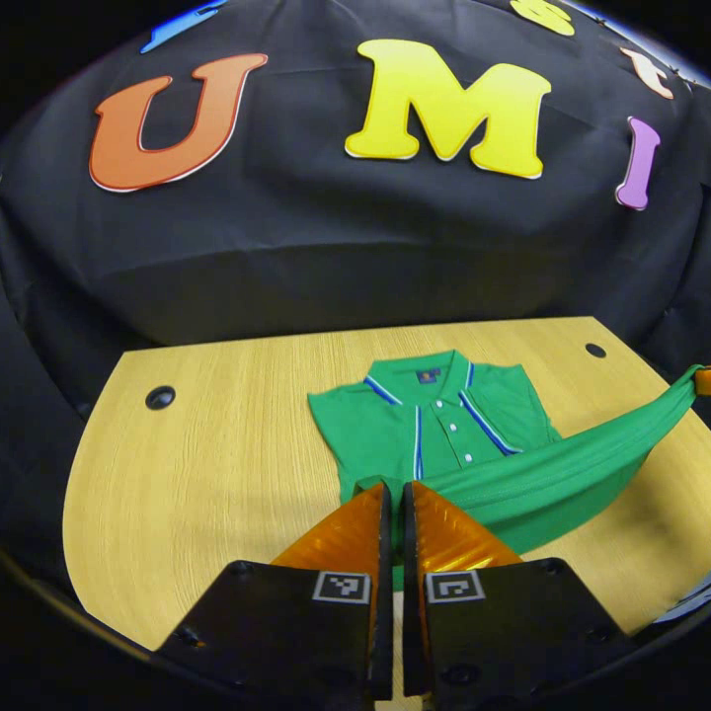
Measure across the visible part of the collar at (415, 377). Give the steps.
Actual span ≈ 15.6 cm
Opposite edges: (365, 377), (469, 377)
Span in pixels = 469 - 365 = 104 px
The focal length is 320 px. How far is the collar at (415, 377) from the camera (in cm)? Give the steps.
Distance from the camera = focal length * actual span / span in pixels = 320 * 15.6 / 104 = 48.0 cm
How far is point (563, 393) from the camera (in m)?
0.470
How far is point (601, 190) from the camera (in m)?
0.428
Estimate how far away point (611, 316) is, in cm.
68.6
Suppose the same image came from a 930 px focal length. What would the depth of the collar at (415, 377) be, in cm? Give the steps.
Distance from the camera = focal length * actual span / span in pixels = 930 * 15.6 / 104 = 139.5 cm
